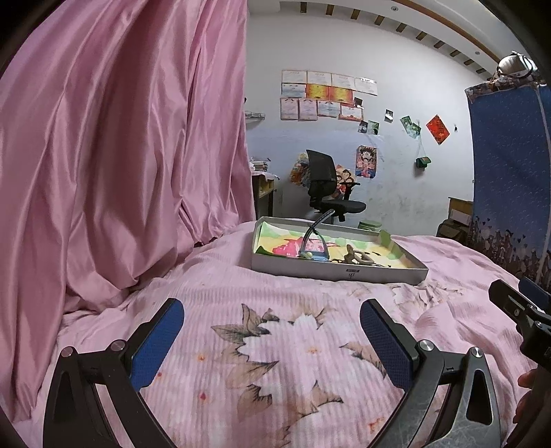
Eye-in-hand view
- I want to know how far pixel column 332, row 177 is from the camera.
- 2.04 m
- Can you tell how far pixel column 254, row 122 is from the camera?
- 2.12 m
- what depth is pixel column 398, row 390 at
- 0.11 m
- Distance of pixel column 280, row 113 from the lens?
- 2.06 m
- Of pixel column 120, row 292 and pixel column 262, row 213, which sits deeper in the scene?
- pixel column 262, row 213
- What is the distance between the camera and pixel column 383, row 155?
- 2.07 m
- How far apart, point to point, are pixel column 254, row 122 and pixel column 383, row 155?
- 1.53 m
